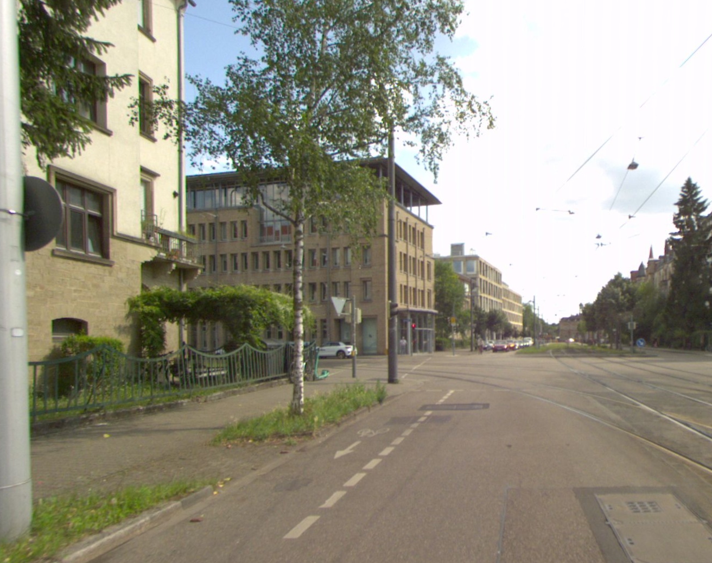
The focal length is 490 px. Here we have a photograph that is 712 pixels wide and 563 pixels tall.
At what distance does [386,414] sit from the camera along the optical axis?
11307 millimetres

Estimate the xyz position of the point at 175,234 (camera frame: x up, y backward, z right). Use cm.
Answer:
(167, -2236, -653)

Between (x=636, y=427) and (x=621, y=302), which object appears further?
(x=621, y=302)

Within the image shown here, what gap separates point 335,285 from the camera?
165ft

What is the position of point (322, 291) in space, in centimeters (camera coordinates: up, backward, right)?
(-112, -5055, -257)

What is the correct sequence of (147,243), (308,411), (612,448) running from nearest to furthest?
(612,448) < (308,411) < (147,243)

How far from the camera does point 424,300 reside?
5652 cm

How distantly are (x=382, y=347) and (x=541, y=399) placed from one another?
108 ft

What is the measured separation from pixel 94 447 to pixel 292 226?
4.64 meters

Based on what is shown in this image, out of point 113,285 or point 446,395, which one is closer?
point 446,395

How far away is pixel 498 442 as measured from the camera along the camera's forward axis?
8.43 m

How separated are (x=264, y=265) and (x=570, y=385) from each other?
3995cm

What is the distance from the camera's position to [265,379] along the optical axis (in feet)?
53.1

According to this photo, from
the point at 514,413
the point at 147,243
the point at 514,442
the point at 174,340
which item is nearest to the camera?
the point at 514,442

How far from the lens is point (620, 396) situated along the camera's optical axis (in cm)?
1390

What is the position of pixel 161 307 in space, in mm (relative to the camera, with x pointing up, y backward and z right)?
(-895, -17100, -5461)

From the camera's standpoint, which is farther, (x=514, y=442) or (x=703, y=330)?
(x=703, y=330)

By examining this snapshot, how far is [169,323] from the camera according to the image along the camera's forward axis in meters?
18.5

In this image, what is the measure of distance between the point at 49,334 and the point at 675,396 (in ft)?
55.8

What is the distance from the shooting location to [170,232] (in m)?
22.1

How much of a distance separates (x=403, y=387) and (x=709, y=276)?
1953 inches

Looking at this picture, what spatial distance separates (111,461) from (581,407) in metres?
10.0

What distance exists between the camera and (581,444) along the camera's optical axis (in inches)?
302
